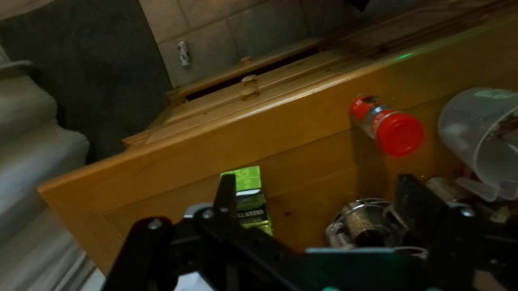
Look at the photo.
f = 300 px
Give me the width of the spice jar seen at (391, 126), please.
4.7 cm
